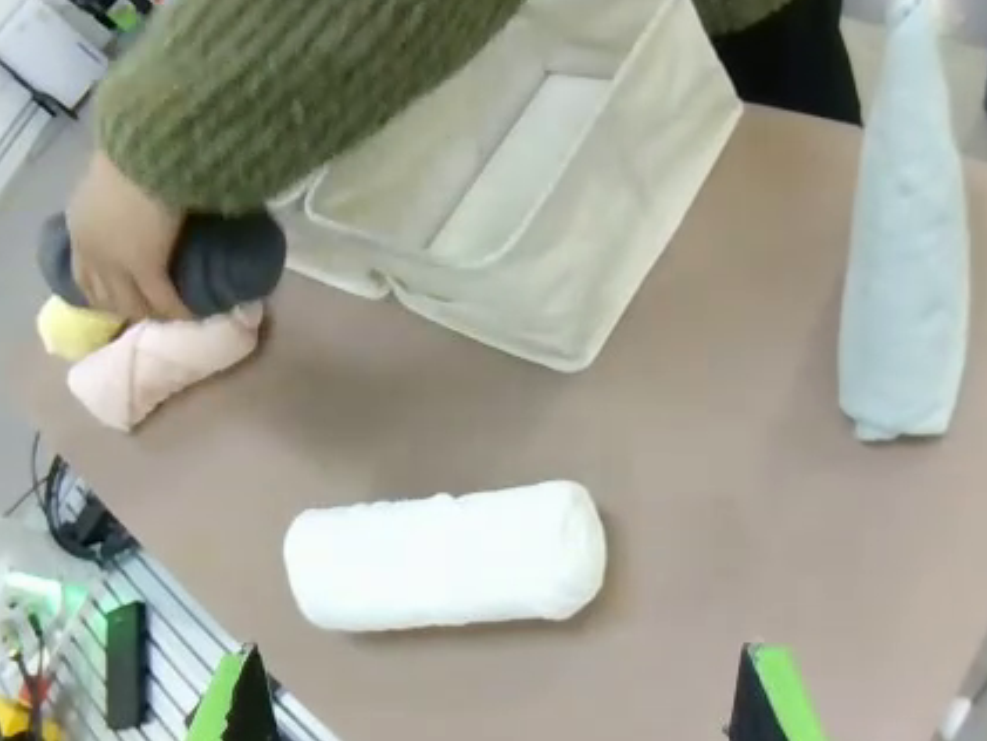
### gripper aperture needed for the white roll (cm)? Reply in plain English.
Looks like 8.6 centimeters.

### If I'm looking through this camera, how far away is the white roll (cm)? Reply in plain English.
Its depth is about 52.4 centimeters.

